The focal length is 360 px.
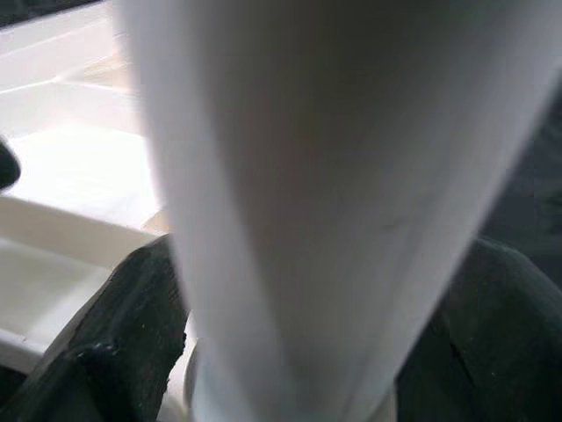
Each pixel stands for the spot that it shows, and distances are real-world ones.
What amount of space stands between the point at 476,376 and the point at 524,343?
0.012 meters

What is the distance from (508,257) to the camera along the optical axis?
64 millimetres

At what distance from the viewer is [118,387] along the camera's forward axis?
0.059 meters

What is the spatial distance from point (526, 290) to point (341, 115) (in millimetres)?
47

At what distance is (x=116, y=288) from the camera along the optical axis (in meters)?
0.067

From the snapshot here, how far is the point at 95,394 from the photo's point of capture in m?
0.055

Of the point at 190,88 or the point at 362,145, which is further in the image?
the point at 190,88

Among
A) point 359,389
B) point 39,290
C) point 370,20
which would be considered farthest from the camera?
point 39,290

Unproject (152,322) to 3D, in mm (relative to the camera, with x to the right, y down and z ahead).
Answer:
(-24, 22, 66)

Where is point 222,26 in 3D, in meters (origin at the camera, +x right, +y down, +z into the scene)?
(-0.010, -0.032, 0.063)

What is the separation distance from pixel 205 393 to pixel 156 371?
0.044 ft

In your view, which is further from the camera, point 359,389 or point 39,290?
point 39,290

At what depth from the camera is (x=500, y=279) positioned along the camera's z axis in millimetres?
62

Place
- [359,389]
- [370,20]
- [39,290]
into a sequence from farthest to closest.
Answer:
1. [39,290]
2. [359,389]
3. [370,20]

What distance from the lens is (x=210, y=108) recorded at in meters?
0.061

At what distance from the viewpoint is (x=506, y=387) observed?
0.201 feet

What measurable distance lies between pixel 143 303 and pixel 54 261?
0.134 metres

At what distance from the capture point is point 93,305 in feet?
0.222

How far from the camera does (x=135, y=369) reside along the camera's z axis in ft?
0.202

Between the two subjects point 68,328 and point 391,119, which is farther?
point 68,328

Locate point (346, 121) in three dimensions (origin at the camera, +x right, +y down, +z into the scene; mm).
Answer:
(8, -10, 41)

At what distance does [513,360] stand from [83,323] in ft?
0.241
